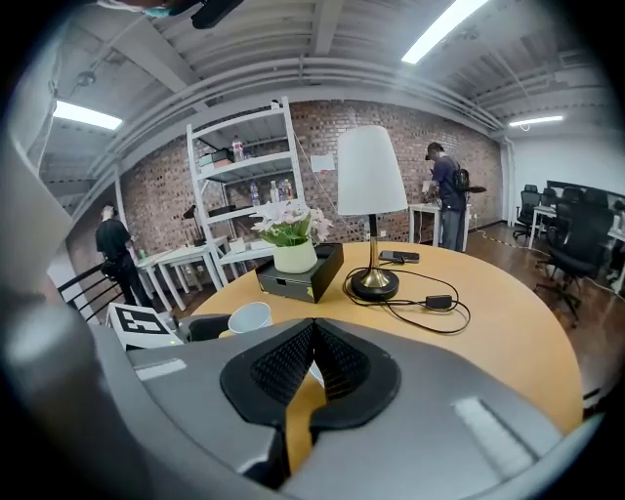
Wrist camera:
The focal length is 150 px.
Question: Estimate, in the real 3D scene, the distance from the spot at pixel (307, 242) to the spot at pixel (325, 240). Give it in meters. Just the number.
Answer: 1.63

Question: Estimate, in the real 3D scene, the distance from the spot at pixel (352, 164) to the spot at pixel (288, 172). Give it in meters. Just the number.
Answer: 1.69

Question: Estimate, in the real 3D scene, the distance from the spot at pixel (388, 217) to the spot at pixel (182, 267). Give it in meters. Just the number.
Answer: 3.22

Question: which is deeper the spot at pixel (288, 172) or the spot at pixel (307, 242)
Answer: spot at pixel (288, 172)

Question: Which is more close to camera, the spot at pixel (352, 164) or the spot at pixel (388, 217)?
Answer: spot at pixel (352, 164)

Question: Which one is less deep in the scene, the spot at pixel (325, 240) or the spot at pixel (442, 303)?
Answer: spot at pixel (442, 303)

